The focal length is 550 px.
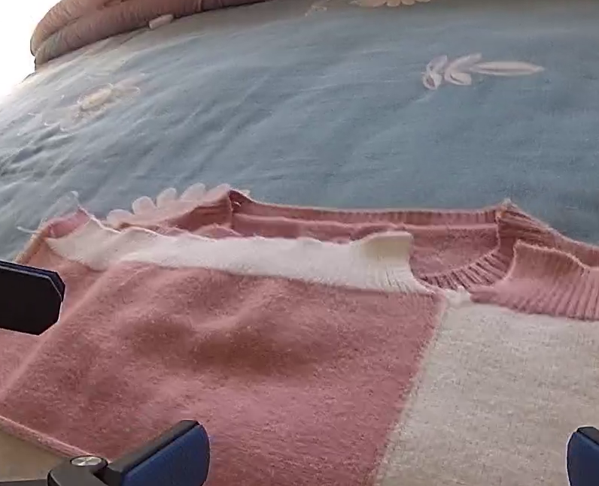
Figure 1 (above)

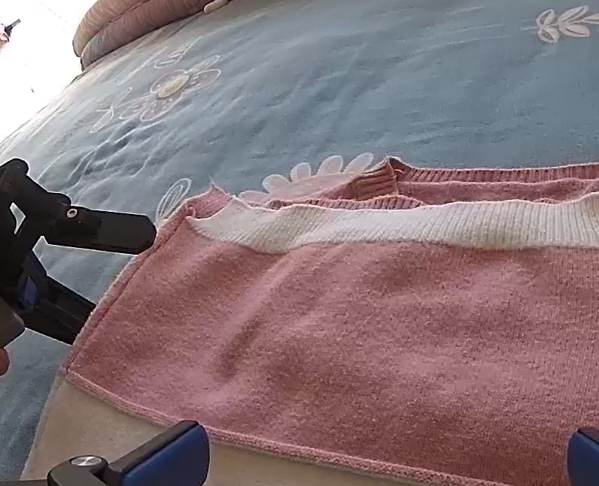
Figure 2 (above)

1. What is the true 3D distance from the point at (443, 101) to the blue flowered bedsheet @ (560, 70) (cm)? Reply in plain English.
My estimate is 9.6 cm.
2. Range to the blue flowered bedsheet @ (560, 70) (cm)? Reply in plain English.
About 38.4 cm.
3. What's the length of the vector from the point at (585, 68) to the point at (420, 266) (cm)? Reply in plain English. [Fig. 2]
Close to 24.6 cm.
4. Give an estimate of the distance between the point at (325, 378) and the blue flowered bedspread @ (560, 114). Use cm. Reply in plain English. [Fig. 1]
Just about 28.7 cm.
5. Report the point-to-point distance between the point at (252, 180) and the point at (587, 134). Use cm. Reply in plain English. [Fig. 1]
Somewhere around 24.5 cm.
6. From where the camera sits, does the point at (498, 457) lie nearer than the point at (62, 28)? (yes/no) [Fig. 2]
Yes
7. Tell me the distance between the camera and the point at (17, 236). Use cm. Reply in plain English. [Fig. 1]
Approximately 47.4 cm.
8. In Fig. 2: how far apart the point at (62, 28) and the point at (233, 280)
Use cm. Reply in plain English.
It's about 203.9 cm.
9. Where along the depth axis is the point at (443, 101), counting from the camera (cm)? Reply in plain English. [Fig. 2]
Roughly 42.1 cm from the viewpoint.
